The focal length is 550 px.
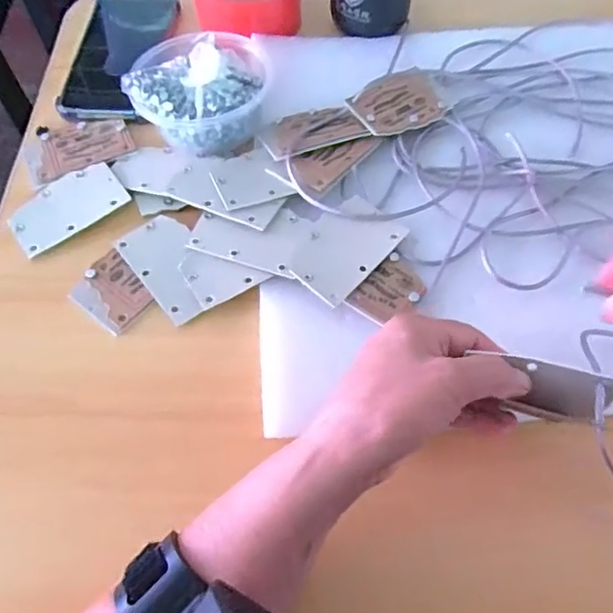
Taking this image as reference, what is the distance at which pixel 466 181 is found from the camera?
1.366 feet

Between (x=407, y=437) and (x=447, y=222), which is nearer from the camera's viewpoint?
(x=407, y=437)

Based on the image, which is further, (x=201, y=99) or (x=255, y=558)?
(x=201, y=99)

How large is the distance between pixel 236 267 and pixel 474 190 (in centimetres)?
18.5

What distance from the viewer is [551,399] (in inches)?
11.54

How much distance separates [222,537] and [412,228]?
0.25 metres

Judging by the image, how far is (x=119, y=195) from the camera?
16.86 inches

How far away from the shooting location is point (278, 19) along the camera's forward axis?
20.29 inches

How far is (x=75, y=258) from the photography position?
16.10 inches

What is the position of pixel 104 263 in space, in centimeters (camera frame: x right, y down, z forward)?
(-14.6, -3.1, 40.5)

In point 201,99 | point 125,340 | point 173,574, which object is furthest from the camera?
point 201,99

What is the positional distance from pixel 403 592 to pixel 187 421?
163 millimetres

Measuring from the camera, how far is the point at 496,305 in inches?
14.65

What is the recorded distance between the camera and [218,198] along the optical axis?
40.9cm

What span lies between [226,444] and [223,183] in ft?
0.63

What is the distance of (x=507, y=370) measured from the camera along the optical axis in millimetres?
282

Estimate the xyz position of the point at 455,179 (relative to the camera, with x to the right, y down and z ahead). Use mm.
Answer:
(112, -95, 418)

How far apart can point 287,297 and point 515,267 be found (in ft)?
0.53

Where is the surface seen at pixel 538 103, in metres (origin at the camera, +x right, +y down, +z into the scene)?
(0.191, -0.167, 0.459)

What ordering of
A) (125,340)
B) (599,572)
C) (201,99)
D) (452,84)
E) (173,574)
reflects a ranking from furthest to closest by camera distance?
1. (452,84)
2. (201,99)
3. (125,340)
4. (599,572)
5. (173,574)

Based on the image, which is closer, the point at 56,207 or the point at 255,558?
the point at 255,558

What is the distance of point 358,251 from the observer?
1.280ft

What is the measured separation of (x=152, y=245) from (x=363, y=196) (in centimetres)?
15.9
